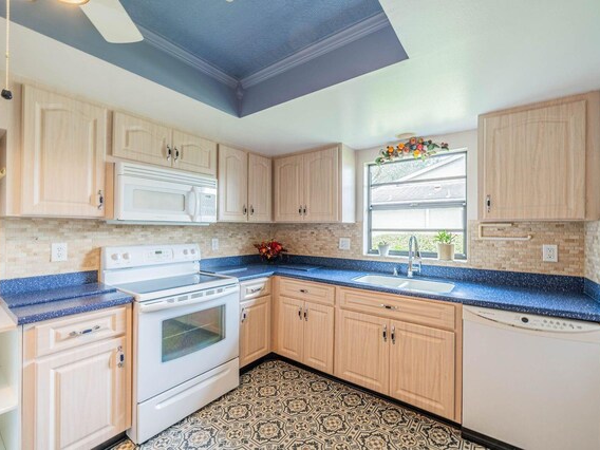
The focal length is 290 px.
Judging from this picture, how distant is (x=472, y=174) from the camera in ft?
7.76

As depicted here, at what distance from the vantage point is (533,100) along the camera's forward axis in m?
1.78

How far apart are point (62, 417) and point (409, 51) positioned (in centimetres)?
252

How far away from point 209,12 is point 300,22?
476mm

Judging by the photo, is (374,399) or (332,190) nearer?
(374,399)

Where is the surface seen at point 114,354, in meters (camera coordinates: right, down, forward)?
(-1.09, 0.76, 1.77)

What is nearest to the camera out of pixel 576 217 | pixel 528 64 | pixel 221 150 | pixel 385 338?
pixel 528 64

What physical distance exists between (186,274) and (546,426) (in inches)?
105

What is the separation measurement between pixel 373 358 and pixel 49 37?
260 centimetres

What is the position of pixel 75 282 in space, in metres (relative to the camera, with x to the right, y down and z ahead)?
(-1.54, 0.40, 2.08)

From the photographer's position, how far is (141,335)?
1.81 meters

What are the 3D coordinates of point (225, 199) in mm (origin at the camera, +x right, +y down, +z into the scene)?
(-695, -243, 2782)

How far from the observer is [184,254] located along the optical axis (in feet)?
8.73

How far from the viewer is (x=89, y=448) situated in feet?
5.52

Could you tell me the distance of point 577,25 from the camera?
1142 mm

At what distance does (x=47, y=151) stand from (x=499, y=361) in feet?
9.47

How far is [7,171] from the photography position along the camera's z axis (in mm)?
1636

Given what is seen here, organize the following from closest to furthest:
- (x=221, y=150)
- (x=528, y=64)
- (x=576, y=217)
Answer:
(x=528, y=64) < (x=576, y=217) < (x=221, y=150)

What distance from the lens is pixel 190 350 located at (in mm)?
2095

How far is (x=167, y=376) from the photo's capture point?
6.36ft

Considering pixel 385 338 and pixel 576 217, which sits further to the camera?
pixel 385 338

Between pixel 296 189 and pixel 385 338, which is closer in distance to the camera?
pixel 385 338

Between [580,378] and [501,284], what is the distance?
78 centimetres
